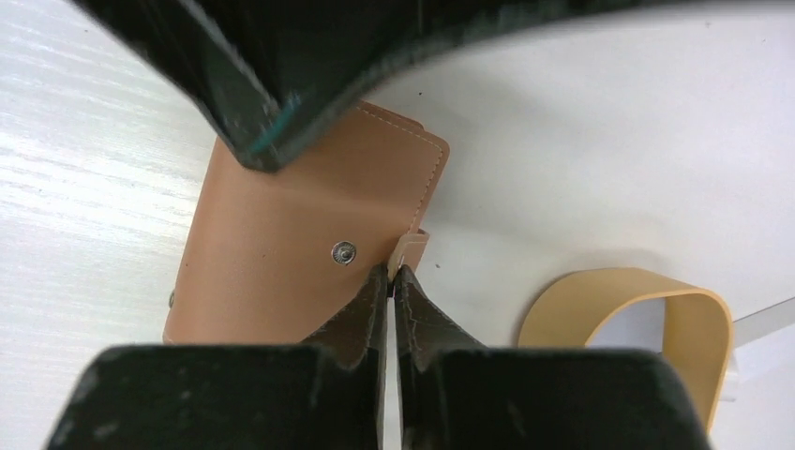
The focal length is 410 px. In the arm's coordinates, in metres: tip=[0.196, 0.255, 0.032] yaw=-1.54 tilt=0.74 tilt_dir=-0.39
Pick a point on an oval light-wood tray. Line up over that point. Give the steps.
Oval light-wood tray: at (619, 286)
Going straight down, the gripper lands at: (372, 255)
Error right in the image ≈ 0.107 m
Error up in the image ≈ -0.017 m
Image right, in the arm's axes = (cos(yaw), sin(yaw)) = (cos(-1.54), sin(-1.54)) = (0.031, -1.000)
Image up, in the arm's axes = (-sin(yaw), cos(yaw)) = (1.000, 0.031)
Move = error right × image right + error up × image up = 0.107 × (0.031, -1.000) + (-0.017) × (1.000, 0.031) = (-0.014, -0.108) m
New position = tip + move = (0.196, 0.255) + (-0.014, -0.108) = (0.182, 0.147) m
Length of the move = √((-0.014)² + (-0.108)²) = 0.109 m
Lined up to begin with (within 0.02 m)? 0.109 ≥ 0.02, so no
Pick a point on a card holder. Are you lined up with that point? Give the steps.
Card holder: at (272, 253)
Going straight down, the gripper lands at: (372, 255)
Error right in the image ≈ -0.041 m
Error up in the image ≈ 0.009 m
Image right, in the arm's axes = (cos(yaw), sin(yaw)) = (cos(-1.54), sin(-1.54)) = (0.031, -1.000)
Image up, in the arm's axes = (-sin(yaw), cos(yaw)) = (1.000, 0.031)
Move = error right × image right + error up × image up = -0.041 × (0.031, -1.000) + 0.009 × (1.000, 0.031) = (0.008, 0.041) m
New position = tip + move = (0.196, 0.255) + (0.008, 0.041) = (0.204, 0.296) m
Length of the move = √(0.008² + 0.041²) = 0.042 m
Lined up (within 0.02 m)? 0.042 ≥ 0.02, so no
